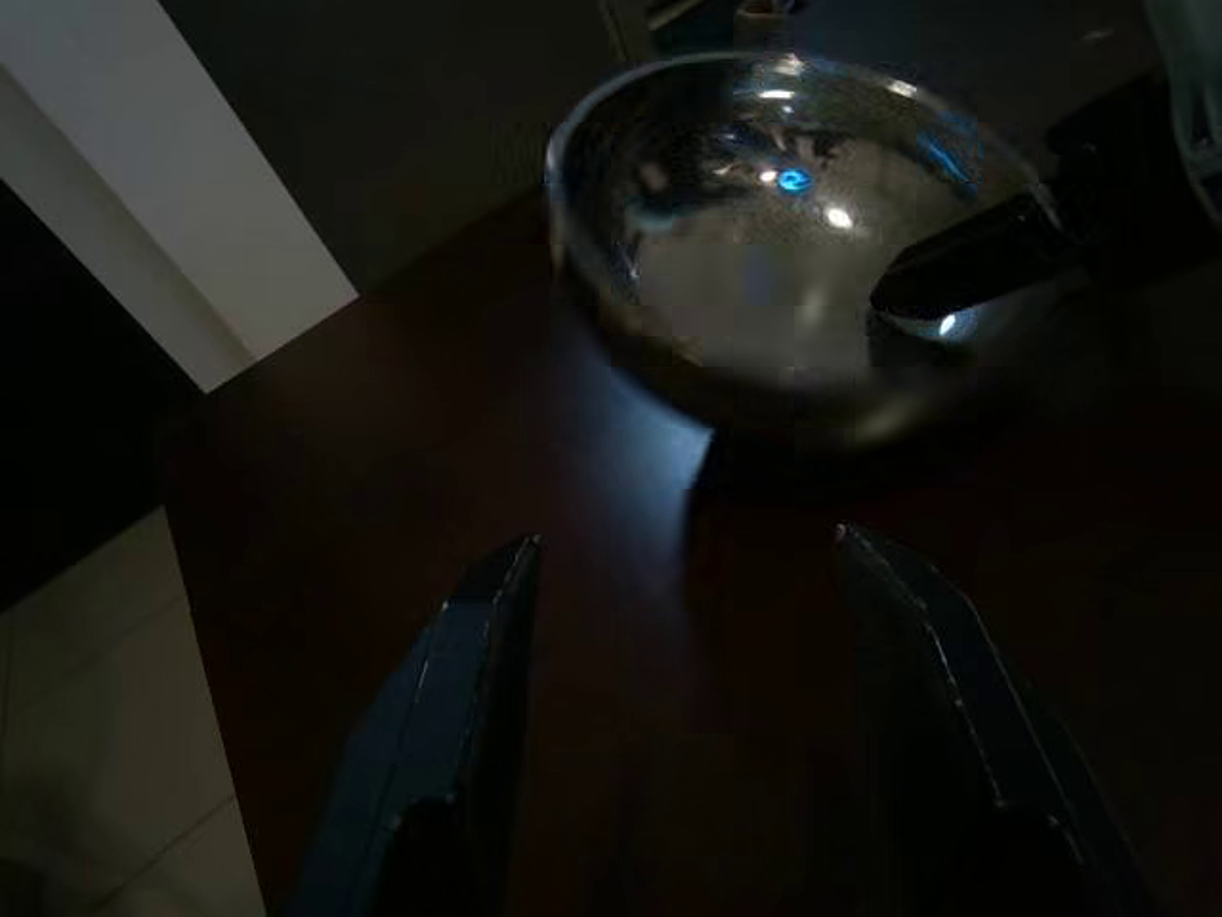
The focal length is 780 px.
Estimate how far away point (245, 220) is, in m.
0.821
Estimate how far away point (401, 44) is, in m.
0.838
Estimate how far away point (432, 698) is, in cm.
7.3
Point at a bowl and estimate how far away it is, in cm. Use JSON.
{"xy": [791, 237], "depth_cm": 29.0}
